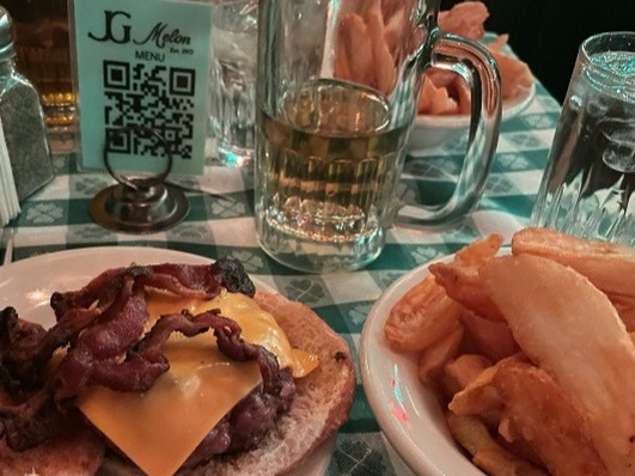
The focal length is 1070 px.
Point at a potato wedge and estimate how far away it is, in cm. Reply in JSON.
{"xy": [582, 358], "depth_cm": 40.9}
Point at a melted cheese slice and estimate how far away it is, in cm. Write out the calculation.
Pixel: (189, 385)
Edge pixels: (115, 445), (273, 318)
Span in the image = √((273 - 115)² + (445 - 318)²) = 203 px
Actual span ≈ 8.1 cm
Depth = focal length · actual span / span in the image = 1070 · 8.1 / 203 = 42.7 cm
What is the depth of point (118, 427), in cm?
42.4
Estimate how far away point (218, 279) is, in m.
0.49
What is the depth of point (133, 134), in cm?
67.2
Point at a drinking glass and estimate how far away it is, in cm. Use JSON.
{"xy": [632, 140], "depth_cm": 58.0}
